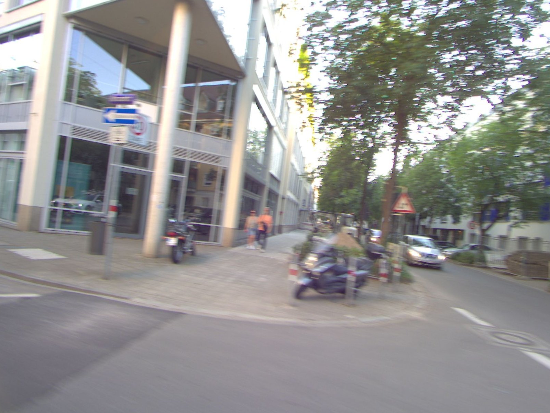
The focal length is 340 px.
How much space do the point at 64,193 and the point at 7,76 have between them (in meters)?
4.88

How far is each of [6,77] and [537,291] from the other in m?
21.6

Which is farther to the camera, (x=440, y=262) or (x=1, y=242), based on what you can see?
(x=440, y=262)

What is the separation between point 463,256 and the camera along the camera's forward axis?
974 inches

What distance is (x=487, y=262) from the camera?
75.5ft

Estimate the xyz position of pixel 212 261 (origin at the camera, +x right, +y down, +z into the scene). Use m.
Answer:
(-1.74, 1.47, 9.57)

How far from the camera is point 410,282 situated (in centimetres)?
1131

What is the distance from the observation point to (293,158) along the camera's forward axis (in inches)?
1258

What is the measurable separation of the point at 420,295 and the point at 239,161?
8.01 m

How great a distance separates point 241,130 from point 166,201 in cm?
542

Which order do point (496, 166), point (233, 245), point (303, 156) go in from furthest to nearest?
point (303, 156), point (496, 166), point (233, 245)

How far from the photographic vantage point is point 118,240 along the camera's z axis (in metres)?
10.8

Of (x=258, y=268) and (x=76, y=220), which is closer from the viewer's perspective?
(x=258, y=268)

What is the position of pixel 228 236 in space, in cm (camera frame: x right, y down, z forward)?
(-181, 113, 1341)

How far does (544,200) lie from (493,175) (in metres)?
3.40

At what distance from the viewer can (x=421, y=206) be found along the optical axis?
33515mm

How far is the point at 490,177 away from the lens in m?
24.1

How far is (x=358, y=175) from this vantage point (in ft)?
68.6

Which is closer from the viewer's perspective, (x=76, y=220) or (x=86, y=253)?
(x=86, y=253)

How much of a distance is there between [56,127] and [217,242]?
20.9 feet

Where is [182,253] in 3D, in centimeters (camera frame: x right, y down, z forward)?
(-238, 118, 879)

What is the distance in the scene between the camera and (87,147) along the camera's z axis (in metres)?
11.4

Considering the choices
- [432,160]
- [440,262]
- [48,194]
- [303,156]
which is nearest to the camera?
[48,194]
